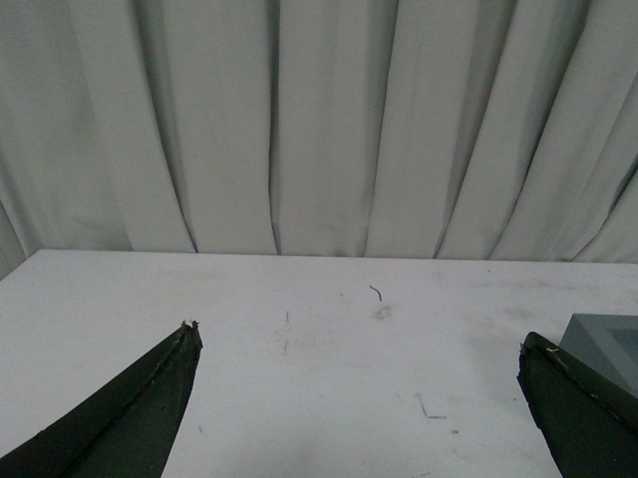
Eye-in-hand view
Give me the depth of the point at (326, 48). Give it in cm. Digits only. 42.6
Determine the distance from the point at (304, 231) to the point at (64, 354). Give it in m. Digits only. 0.328
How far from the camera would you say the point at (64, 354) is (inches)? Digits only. 17.0
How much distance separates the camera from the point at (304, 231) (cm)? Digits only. 57.9
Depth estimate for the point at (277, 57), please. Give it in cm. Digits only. 44.0
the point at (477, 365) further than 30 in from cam No.
